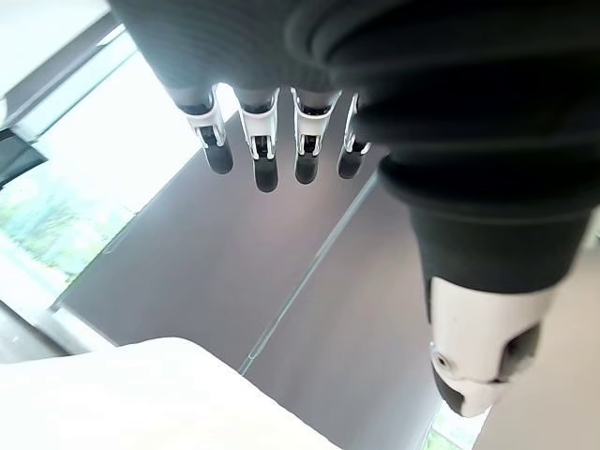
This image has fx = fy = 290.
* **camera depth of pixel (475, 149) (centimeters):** 5.8
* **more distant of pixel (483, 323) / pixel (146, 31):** pixel (483, 323)
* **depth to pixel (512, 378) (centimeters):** 12.7
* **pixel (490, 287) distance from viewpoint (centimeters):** 8.4
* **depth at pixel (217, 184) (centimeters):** 140.3
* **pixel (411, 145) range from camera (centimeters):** 6.1
